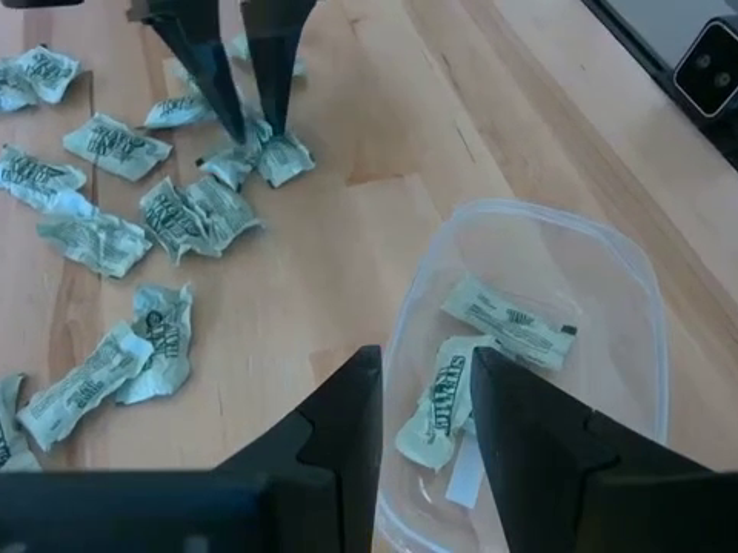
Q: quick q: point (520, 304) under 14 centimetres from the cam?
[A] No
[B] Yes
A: [A] No
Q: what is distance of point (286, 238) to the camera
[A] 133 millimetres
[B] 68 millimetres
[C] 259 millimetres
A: [C] 259 millimetres
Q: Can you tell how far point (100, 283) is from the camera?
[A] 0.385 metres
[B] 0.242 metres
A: [B] 0.242 metres
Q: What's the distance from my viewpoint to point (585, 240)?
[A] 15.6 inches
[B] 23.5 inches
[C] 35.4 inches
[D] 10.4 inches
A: [D] 10.4 inches
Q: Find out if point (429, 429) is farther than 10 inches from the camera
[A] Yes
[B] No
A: [B] No
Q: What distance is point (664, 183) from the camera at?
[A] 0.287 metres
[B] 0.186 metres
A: [A] 0.287 metres
